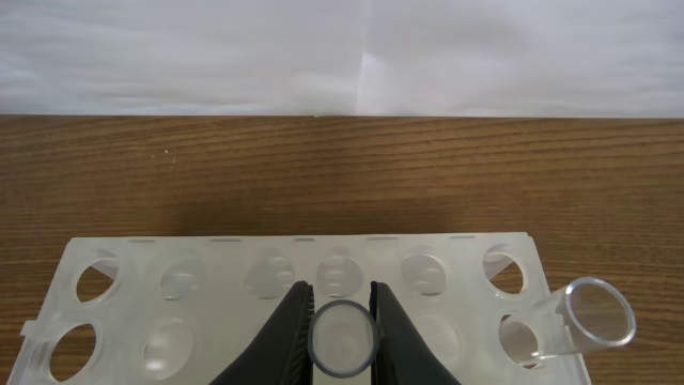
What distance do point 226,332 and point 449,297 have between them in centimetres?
8.0

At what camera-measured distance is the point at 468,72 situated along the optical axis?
10.02 inches

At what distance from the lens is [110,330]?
0.119 m

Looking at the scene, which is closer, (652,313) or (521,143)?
(652,313)

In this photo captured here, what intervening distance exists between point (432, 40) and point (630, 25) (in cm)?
12.7

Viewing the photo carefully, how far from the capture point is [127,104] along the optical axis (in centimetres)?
27.6

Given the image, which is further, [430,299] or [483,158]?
[483,158]

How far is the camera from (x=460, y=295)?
129 mm

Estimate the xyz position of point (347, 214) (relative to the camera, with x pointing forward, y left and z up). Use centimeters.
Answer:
(24.5, -0.4, -1.3)

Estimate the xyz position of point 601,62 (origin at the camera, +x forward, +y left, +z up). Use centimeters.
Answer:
(25.0, -18.7, 9.7)

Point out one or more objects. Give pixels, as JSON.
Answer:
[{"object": "clear test tube", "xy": [342, 341]}, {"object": "clear plastic rack", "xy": [214, 289]}]

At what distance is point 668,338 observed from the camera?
0.687 ft

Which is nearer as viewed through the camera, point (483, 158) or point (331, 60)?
point (331, 60)

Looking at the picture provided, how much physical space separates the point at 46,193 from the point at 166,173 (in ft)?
0.270

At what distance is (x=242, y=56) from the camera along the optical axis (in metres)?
0.240

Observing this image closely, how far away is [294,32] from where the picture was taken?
0.225 meters

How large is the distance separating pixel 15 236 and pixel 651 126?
0.494m

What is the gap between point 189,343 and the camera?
0.118 metres
